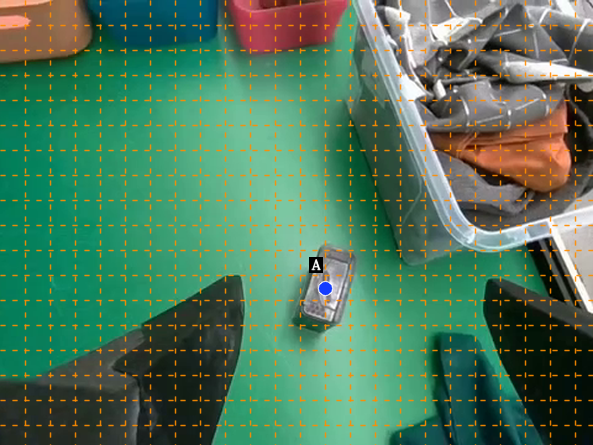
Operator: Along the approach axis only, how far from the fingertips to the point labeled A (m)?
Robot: The point labeled A: 0.167 metres.
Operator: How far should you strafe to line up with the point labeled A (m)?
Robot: From here, 0.014 metres left.
